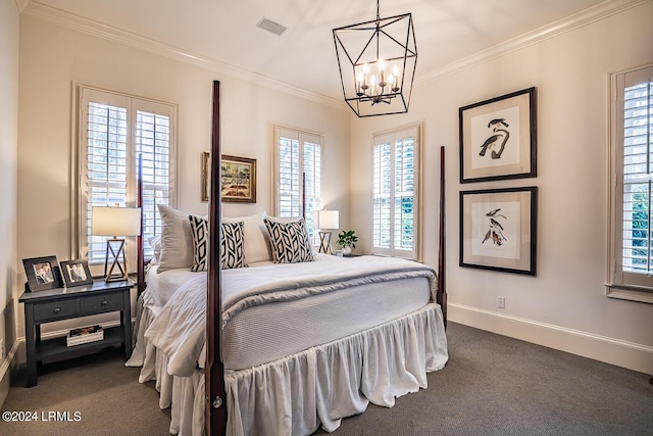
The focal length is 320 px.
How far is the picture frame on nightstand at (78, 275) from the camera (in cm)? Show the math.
Edge pixels: (62, 275), (89, 270)
Actual size ~ 23.6 cm
Size in pixels = sqrt((89 - 62)**2 + (275 - 270)**2) = 27 px
Distance from the camera = focal length * actual size / size in pixels = 320 * 23.6 / 27 = 279.7 cm
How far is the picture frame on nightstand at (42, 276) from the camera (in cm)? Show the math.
Edge pixels: (26, 275), (60, 271)
Actual size ~ 27.6 cm
Size in pixels = sqrt((60 - 26)**2 + (275 - 271)**2) = 34 px
Distance from the camera = focal length * actual size / size in pixels = 320 * 27.6 / 34 = 259.8 cm
